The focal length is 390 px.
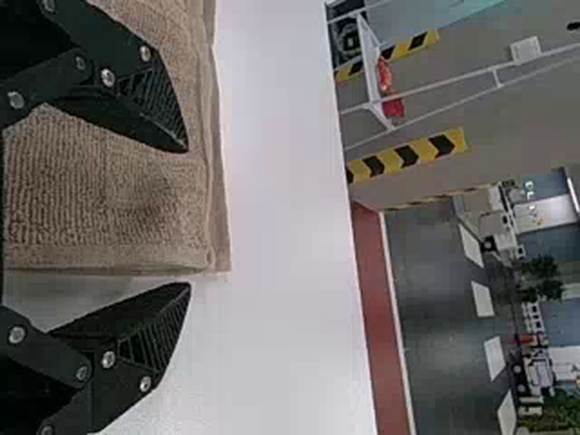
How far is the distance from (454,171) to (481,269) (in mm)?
5450

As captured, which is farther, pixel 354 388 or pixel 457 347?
pixel 457 347

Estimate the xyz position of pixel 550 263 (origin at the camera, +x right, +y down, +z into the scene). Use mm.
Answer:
(7667, 1367, 10799)

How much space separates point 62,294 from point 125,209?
1.72 inches

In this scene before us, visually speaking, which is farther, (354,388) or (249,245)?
(354,388)

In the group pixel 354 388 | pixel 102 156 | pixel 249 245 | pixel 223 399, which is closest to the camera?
pixel 102 156

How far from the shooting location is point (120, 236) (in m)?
0.184

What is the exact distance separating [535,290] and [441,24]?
454.24 inches

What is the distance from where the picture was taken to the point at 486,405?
464.7 centimetres

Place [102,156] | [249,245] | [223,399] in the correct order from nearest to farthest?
[102,156] → [223,399] → [249,245]

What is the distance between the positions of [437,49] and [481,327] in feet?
15.711

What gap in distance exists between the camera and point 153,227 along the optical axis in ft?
0.650

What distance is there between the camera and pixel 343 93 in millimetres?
2308

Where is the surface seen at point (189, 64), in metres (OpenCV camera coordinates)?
(-0.059, -0.091, 0.240)

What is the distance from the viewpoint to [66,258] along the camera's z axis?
0.165 m

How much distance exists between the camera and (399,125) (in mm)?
1975

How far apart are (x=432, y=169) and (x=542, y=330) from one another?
454.48 inches

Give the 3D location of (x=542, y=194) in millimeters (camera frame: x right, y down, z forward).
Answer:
(7390, -664, 10726)

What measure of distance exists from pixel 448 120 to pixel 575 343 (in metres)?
11.847

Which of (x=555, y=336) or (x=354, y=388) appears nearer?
(x=354, y=388)

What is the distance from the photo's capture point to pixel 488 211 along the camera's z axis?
20.499 ft

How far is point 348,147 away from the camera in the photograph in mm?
2190

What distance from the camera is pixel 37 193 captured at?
162 millimetres
